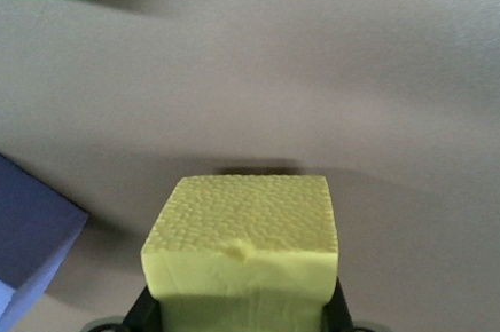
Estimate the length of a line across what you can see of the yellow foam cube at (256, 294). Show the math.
True span ≈ 5.5 cm
Endpoints: (153, 294), (331, 294)
Span in pixels = 331 - 153 = 178 px
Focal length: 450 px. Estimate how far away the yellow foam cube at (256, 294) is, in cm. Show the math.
Distance from the camera = focal length * true span / span in pixels = 450 * 5.5 / 178 = 13.9 cm
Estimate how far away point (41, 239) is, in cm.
18.5
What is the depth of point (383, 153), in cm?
19.5
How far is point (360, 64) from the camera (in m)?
0.183
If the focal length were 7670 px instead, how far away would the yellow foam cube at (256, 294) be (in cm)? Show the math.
Distance from the camera = focal length * true span / span in pixels = 7670 * 5.5 / 178 = 237.0 cm
